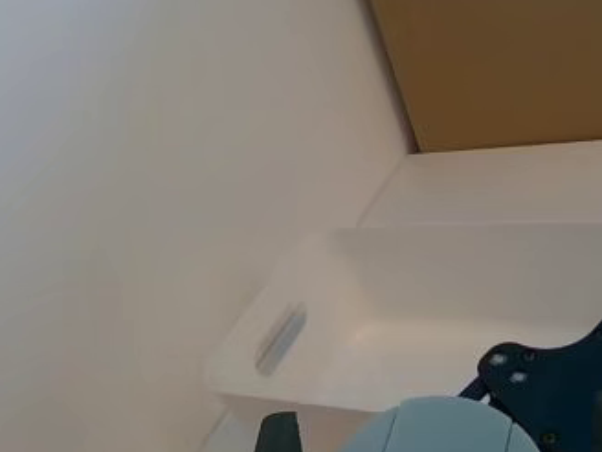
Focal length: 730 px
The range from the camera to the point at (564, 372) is 220 millimetres.
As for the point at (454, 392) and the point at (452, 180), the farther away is the point at (452, 180).
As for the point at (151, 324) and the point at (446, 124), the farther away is the point at (446, 124).
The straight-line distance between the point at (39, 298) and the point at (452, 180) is 521 millimetres.
